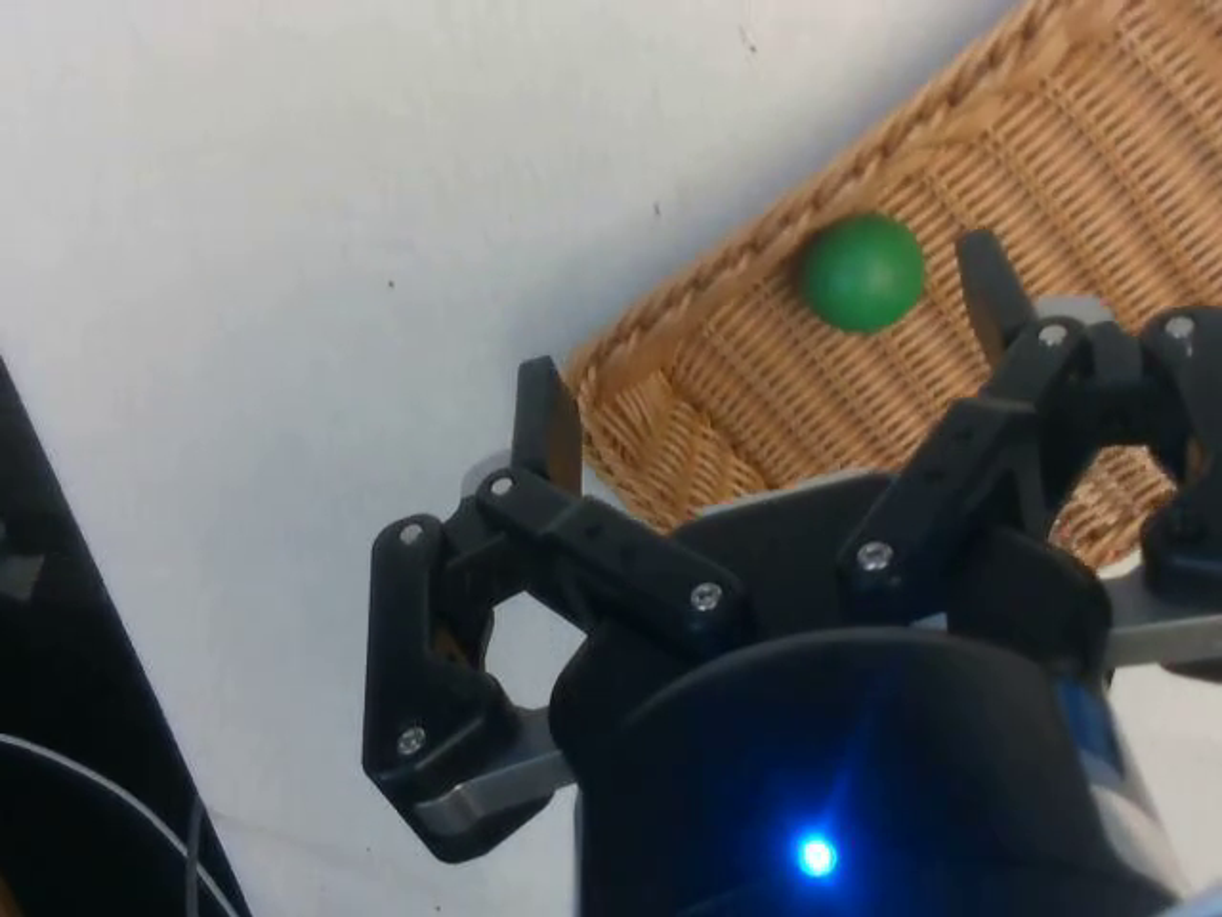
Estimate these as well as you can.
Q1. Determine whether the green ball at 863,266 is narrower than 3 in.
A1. Yep

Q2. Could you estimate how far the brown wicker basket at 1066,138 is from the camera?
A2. 412 mm

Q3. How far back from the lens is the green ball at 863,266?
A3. 400 mm

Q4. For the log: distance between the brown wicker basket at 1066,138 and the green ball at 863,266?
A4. 87 mm

